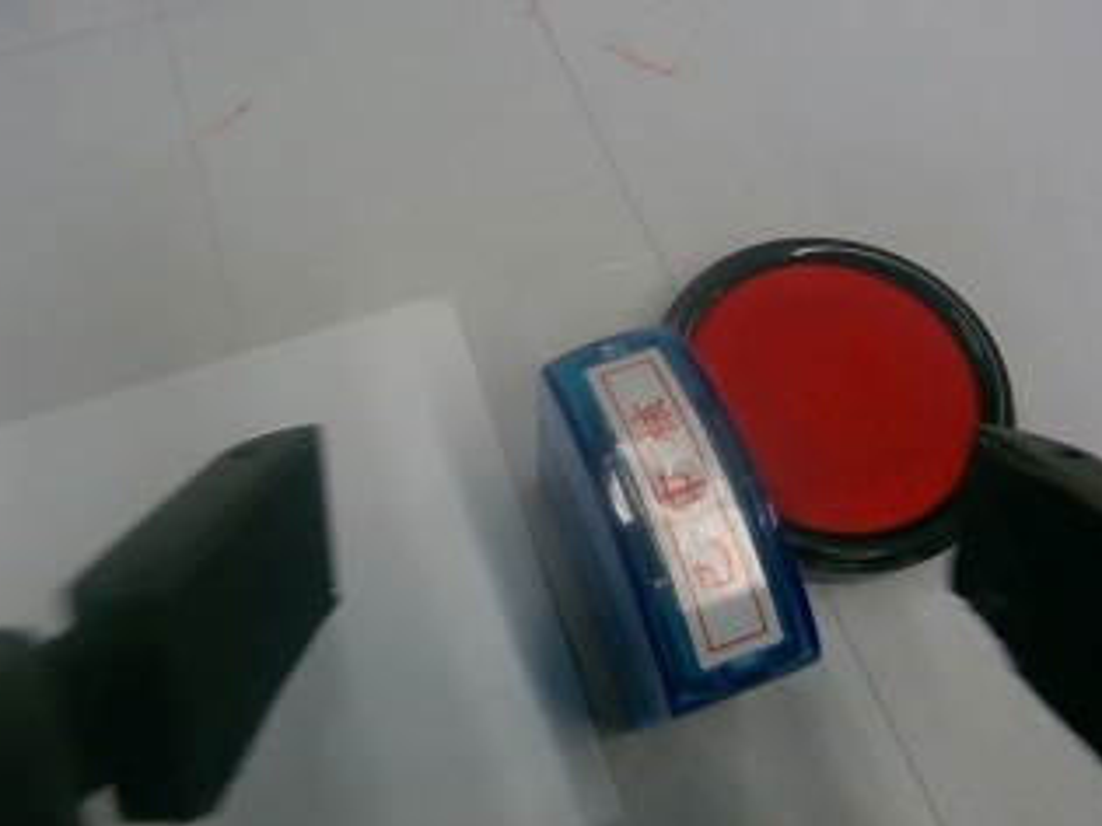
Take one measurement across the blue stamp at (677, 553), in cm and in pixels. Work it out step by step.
Real size ≈ 4.5 cm
Edges: (605, 341), (726, 696)
Apparent size = √((726 - 605)² + (696 - 341)²) = 375 px
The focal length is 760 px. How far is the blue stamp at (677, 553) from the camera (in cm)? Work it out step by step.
Distance = focal length · real size / apparent size = 760 · 4.5 / 375 = 9.1 cm
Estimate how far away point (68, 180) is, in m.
0.176
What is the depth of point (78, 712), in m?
0.062
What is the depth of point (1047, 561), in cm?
7.7
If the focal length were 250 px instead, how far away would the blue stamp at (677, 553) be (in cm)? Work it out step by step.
Distance = focal length · real size / apparent size = 250 · 4.5 / 375 = 3.0 cm
